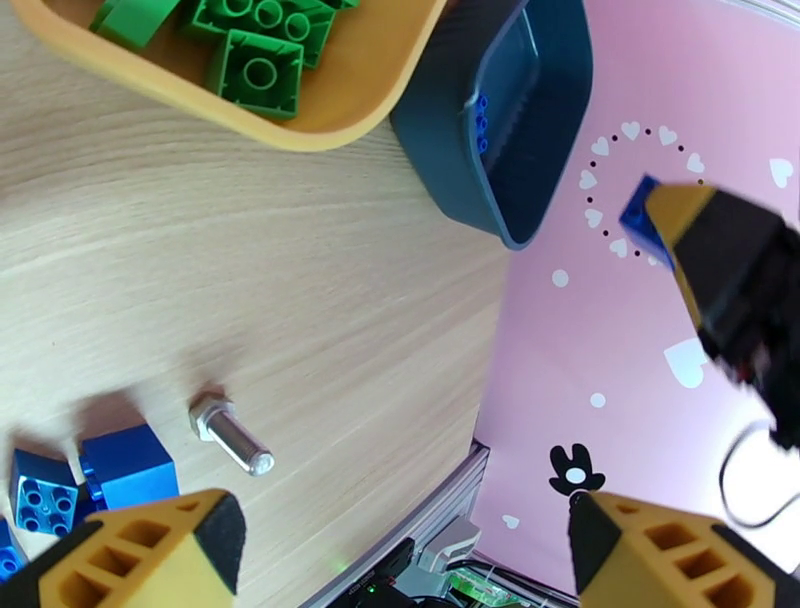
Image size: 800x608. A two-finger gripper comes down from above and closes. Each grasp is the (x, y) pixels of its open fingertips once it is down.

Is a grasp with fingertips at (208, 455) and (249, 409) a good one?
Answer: Yes

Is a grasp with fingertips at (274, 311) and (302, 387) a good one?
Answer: No

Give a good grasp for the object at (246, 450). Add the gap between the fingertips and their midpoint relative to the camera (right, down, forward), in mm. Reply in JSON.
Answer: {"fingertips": [[219, 381], [230, 475]], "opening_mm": 59, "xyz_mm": [-87, 58, 186]}

